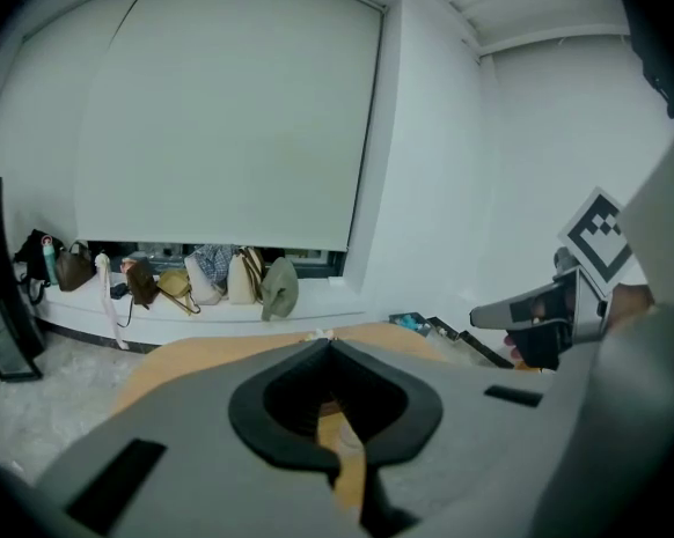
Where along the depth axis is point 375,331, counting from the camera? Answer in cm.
66.5 cm

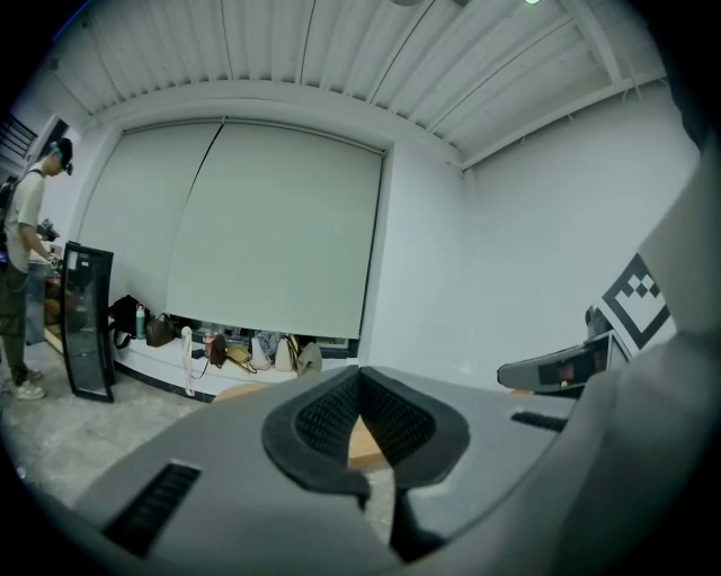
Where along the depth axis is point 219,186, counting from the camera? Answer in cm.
110.8 cm

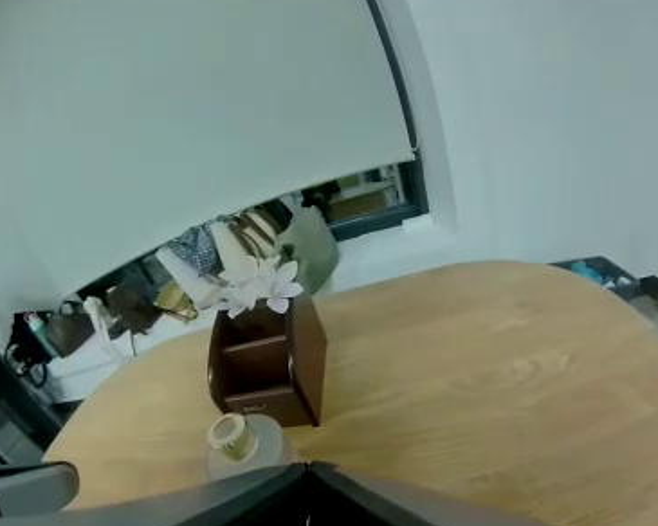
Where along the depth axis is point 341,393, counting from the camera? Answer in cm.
28.6 cm

